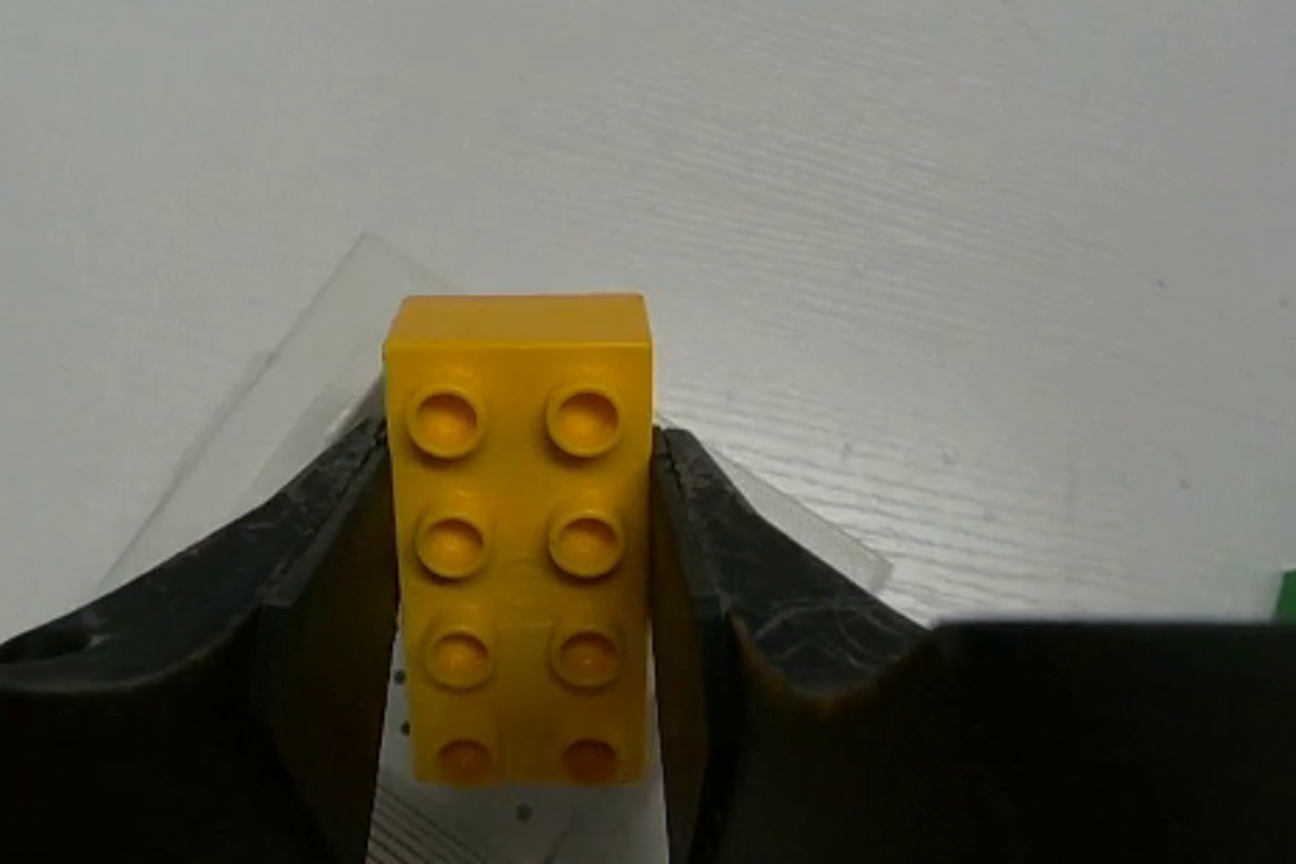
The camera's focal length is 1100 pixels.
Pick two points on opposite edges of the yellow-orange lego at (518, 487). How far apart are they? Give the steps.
Actual size ≈ 6.4 cm
Edges: (518, 296), (518, 778)
Size in pixels = 778 − 296 = 482 px
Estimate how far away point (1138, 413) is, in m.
0.319
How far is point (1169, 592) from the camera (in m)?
0.304
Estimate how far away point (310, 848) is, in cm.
9.4
